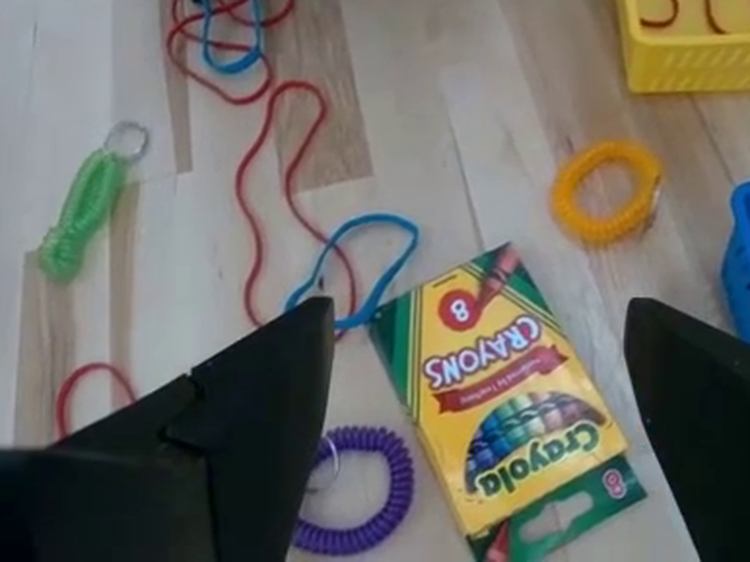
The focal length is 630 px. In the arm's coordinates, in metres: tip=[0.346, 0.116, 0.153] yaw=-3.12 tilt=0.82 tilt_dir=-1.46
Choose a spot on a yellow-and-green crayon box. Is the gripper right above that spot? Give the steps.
Yellow-and-green crayon box: at (521, 436)
Going straight down, the gripper lands at: (483, 435)
Gap right in the picture ≈ 0.015 m
Gap up in the picture ≈ -0.001 m
Picture right, in the arm's axes = (cos(yaw), sin(yaw)) = (cos(-3.12), sin(-3.12)) = (-1.000, -0.022)
Picture up, in the arm's axes = (-sin(yaw), cos(yaw)) = (0.022, -1.000)
Move = gap right · picture right + gap up · picture up = 0.015 · (-1.000, -0.022) + (-0.001) · (0.022, -1.000) = (-0.015, 0.001) m
New position = tip + move = (0.346, 0.116) + (-0.015, 0.001) = (0.331, 0.117) m
Distance to move = √((-0.015)² + 0.001²) = 0.015 m
Lined up (within 0.02 m)? 0.015 < 0.02, so yes
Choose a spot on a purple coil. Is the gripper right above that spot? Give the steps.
Purple coil: at (356, 438)
Going straight down, the gripper lands at: (483, 435)
Gap right in the picture ≈ -0.052 m
Gap up in the picture ≈ 0.000 m
Picture right, in the arm's axes = (cos(yaw), sin(yaw)) = (cos(-3.12), sin(-3.12)) = (-1.000, -0.022)
Picture up, in the arm's axes = (-sin(yaw), cos(yaw)) = (0.022, -1.000)
Move = gap right · picture right + gap up · picture up = -0.052 · (-1.000, -0.022) + 0.000 · (0.022, -1.000) = (0.052, 0.001) m
New position = tip + move = (0.346, 0.116) + (0.052, 0.001) = (0.398, 0.117) m
Distance to move = √(0.052² + 0.001²) = 0.052 m
Lined up (within 0.02 m)? 0.052 ≥ 0.02, so no
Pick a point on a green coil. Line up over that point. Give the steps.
Green coil: at (98, 183)
Going straight down, the gripper lands at: (483, 435)
Gap right in the picture ≈ -0.188 m
Gap up in the picture ≈ 0.122 m
Picture right, in the arm's axes = (cos(yaw), sin(yaw)) = (cos(-3.12), sin(-3.12)) = (-1.000, -0.022)
Picture up, in the arm's axes = (-sin(yaw), cos(yaw)) = (0.022, -1.000)
Move = gap right · picture right + gap up · picture up = -0.188 · (-1.000, -0.022) + 0.122 · (0.022, -1.000) = (0.191, -0.118) m
New position = tip + move = (0.346, 0.116) + (0.191, -0.118) = (0.537, -0.002) m
Distance to move = √(0.191² + (-0.118)²) = 0.225 m
Already lined up (within 0.02 m)? 0.225 ≥ 0.02, so no
